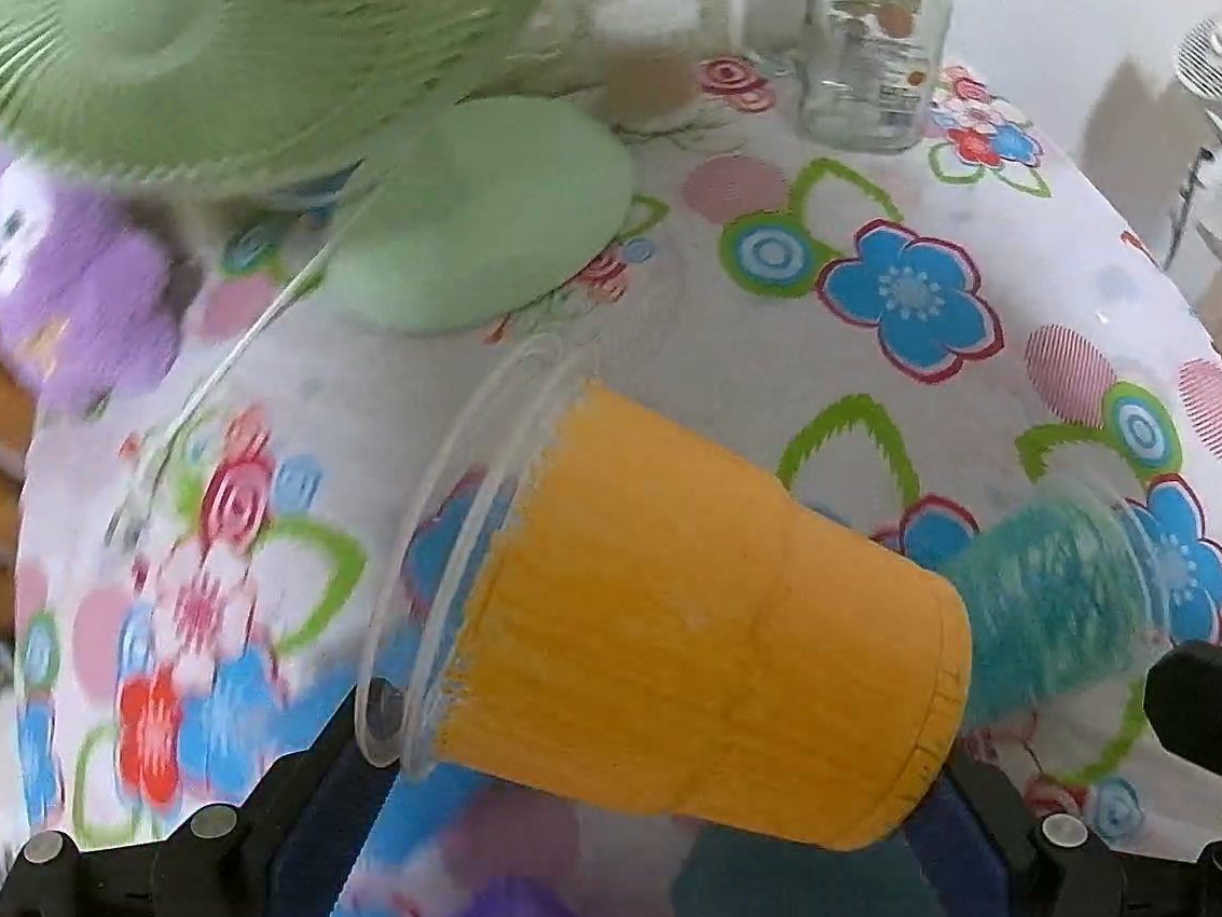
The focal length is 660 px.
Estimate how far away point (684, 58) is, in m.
0.300
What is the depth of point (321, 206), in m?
0.347
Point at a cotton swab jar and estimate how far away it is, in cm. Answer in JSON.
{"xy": [654, 638], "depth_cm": 7.8}
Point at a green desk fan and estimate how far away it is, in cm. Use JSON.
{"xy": [239, 14], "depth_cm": 10.5}
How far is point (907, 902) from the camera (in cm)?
14.4
